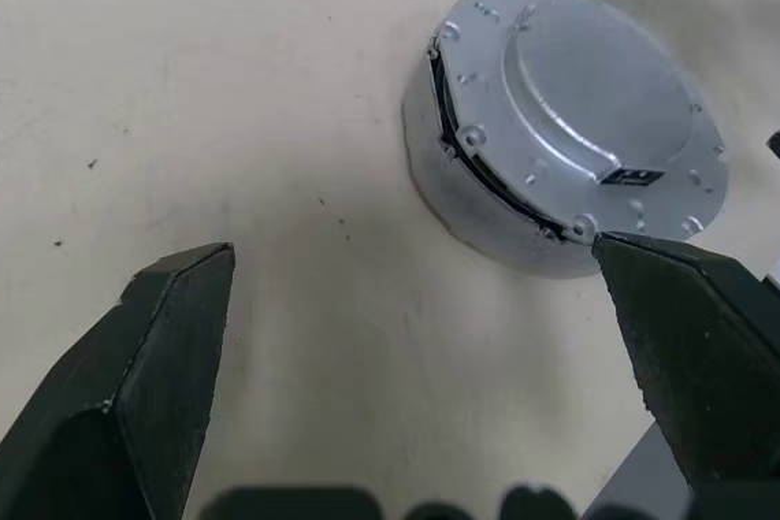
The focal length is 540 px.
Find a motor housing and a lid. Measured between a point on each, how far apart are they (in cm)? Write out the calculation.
Motor housing: pixel (463, 212), depth ≈ 14.1 cm
Lid: pixel (586, 117), depth ≈ 13.7 cm
Difference across the image ≈ 4.0 cm
Depth difference = 14.1 - 13.7 = 0.4 cm
Total distance = √(difference across the image² + depth difference²) = √(4.0² + 0.4²) = 4.0 cm
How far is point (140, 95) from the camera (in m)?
0.14
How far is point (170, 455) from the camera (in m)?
0.07
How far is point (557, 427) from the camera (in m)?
0.13
